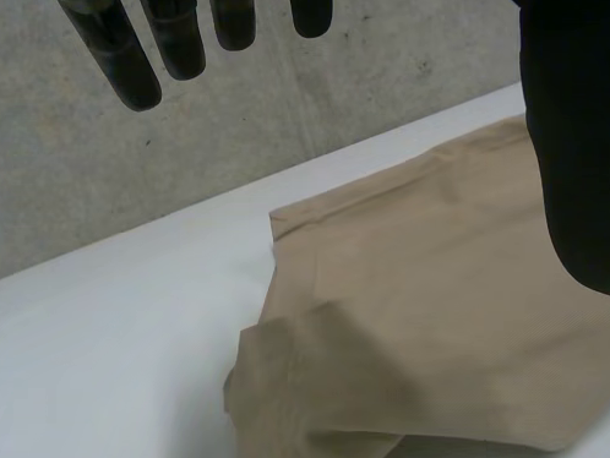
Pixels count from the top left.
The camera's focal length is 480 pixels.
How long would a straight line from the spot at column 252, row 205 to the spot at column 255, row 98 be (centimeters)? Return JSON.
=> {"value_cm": 16.3}
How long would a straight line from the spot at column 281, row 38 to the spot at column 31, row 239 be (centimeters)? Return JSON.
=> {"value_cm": 41.8}
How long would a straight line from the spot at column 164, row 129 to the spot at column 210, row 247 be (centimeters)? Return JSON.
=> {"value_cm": 21.6}
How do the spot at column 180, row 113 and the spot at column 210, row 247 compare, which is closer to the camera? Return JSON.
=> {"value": "spot at column 210, row 247"}
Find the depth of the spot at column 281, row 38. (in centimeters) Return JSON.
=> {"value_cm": 65.1}
